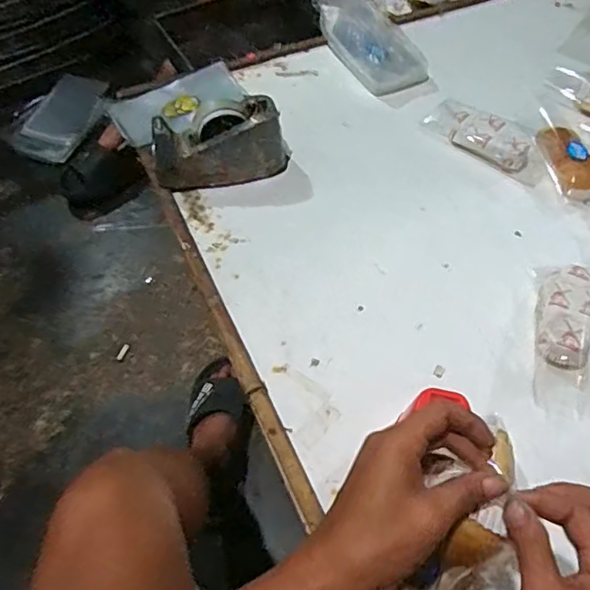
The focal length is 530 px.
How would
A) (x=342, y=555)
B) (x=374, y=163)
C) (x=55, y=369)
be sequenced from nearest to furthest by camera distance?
(x=342, y=555) → (x=374, y=163) → (x=55, y=369)

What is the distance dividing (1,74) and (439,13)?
3.432 feet

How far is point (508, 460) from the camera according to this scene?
0.559 m

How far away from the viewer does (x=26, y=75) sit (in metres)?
1.295

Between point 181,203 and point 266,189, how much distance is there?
0.446ft

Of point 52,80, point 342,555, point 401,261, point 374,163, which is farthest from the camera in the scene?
point 52,80

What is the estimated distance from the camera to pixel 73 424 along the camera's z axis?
0.942 metres

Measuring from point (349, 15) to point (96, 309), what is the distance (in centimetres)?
74.8

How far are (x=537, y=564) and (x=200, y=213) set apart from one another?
65.6cm

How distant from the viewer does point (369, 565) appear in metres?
0.307

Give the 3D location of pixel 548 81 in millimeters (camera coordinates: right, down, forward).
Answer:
(496, -417, 989)

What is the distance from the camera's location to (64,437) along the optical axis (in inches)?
36.59

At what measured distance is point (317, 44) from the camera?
41.82 inches

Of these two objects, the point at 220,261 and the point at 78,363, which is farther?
the point at 78,363

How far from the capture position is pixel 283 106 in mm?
942

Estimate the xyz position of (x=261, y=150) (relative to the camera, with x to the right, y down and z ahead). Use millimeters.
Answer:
(-53, -228, 822)

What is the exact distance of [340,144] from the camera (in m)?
0.895

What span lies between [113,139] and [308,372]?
798 mm

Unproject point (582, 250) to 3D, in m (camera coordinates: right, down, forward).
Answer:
(0.428, -0.067, 0.763)

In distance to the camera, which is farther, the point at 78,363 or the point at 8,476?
the point at 78,363

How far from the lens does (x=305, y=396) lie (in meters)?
0.670

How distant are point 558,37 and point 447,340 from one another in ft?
2.671

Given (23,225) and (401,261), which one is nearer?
(401,261)
